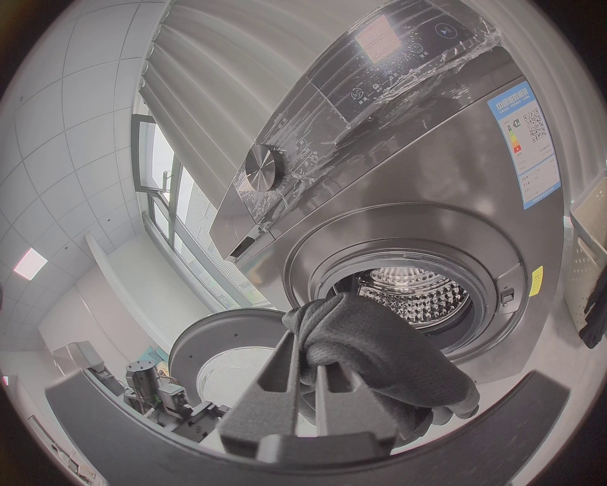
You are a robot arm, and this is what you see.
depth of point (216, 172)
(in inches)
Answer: roughly 36.4 in
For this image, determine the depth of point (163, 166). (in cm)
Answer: roughly 158.8 cm
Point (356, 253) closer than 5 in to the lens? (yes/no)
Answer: no
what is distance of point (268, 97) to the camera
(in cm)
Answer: roughly 56.3 cm
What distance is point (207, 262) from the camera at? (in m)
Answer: roughly 2.380 m
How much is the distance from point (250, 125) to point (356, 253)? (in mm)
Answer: roughly 803 mm
